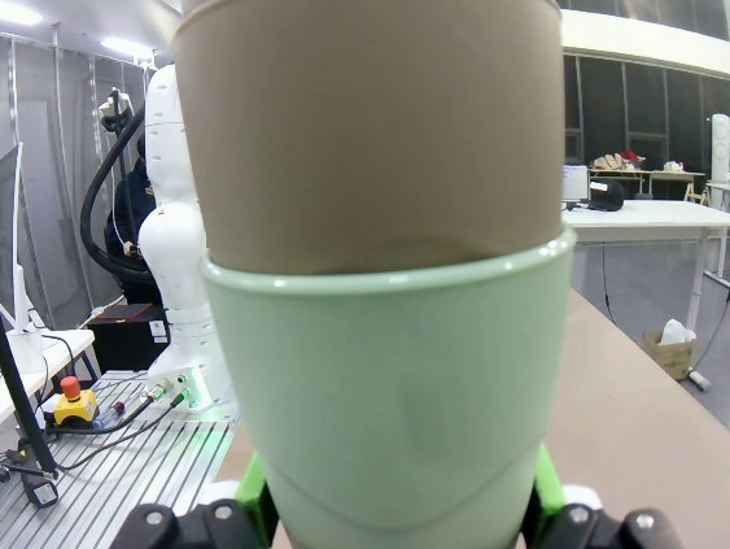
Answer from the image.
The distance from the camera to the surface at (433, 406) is 0.068 m.
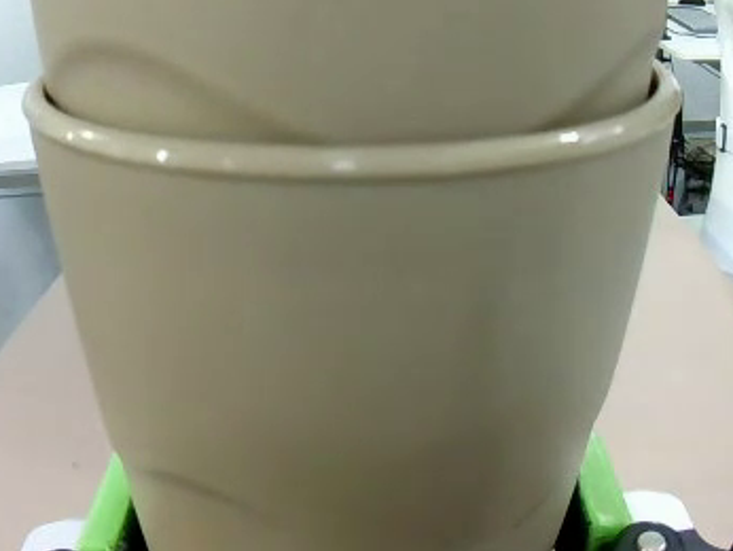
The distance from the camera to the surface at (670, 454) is 0.432 m.
